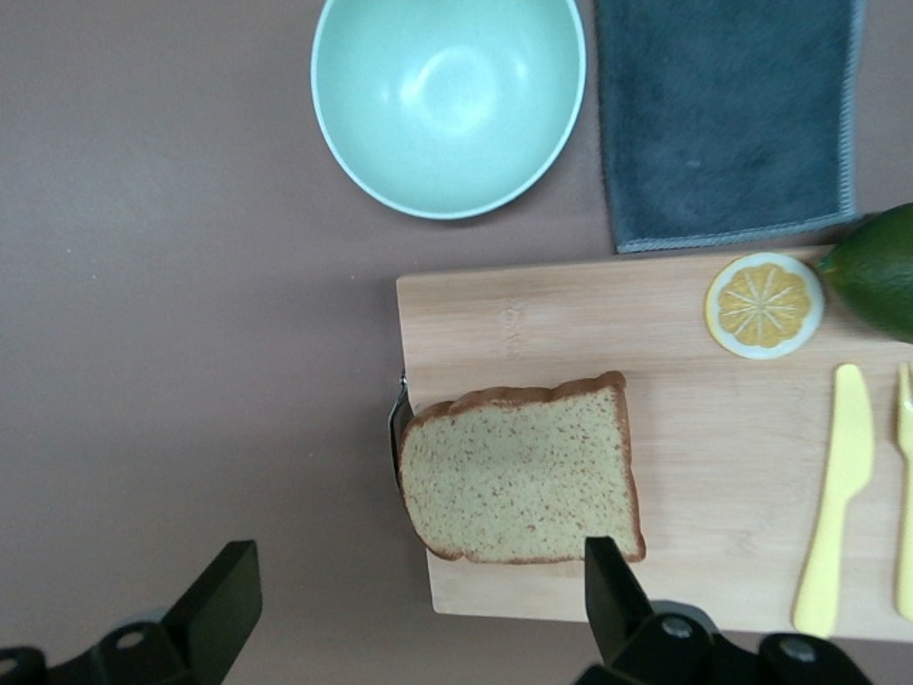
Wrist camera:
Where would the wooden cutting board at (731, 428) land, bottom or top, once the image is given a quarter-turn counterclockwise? Top
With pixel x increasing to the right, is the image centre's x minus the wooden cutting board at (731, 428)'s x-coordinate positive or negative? Negative
